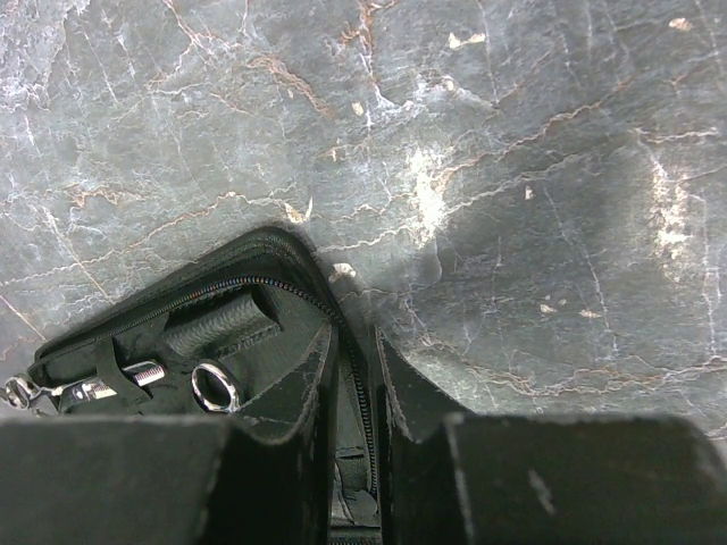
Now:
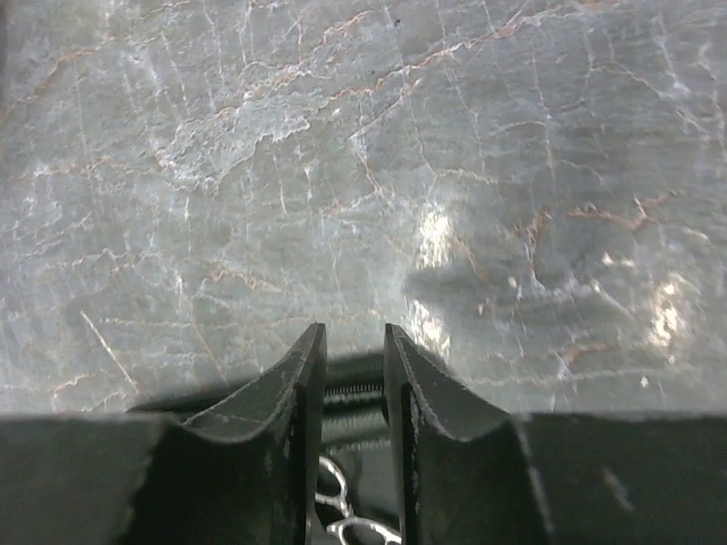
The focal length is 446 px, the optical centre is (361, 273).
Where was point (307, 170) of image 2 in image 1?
[121, 40]
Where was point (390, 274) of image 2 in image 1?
[234, 142]
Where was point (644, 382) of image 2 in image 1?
[530, 193]
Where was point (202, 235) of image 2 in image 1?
[53, 157]
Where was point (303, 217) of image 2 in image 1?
[135, 101]
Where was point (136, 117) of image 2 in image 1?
out of view
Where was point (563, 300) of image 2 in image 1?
[419, 113]
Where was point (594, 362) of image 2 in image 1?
[470, 185]
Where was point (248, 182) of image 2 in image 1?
[72, 76]
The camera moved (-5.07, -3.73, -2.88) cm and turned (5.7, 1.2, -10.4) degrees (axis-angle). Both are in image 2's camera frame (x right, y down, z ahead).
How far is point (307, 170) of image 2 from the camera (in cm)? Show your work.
Same point in image 1: (121, 40)
Lens distortion: small
Corrected for the turn = (121, 40) rotated by (-5.7, -1.2, 10.4) degrees = (162, 54)
Disparity in x = 162 − 307 = -145 px
Pixels from centre = 162 − 361 = -199 px
Depth = (focal length × move right − pixels from centre × move ahead) / disparity = (446 × (-5.07) − (-199) × (-2.88)) / (-145) = (-2261.22 − 573.12) / (-145) = -2834.34 / (-145) = 19.5 cm
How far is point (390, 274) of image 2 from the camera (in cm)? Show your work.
Same point in image 1: (234, 142)
Lens distortion: small
Corrected for the turn = (234, 142) rotated by (-5.7, -1.2, 10.4) degrees = (249, 167)
Disparity in x = 249 − 390 = -141 px
Pixels from centre = 249 − 361 = -112 px
Depth = (focal length × move right − pixels from centre × move ahead) / disparity = (446 × (-5.07) − (-112) × (-2.88)) / (-141) = (-2261.22 − 322.56) / (-141) = -2583.78 / (-141) = 18.3 cm
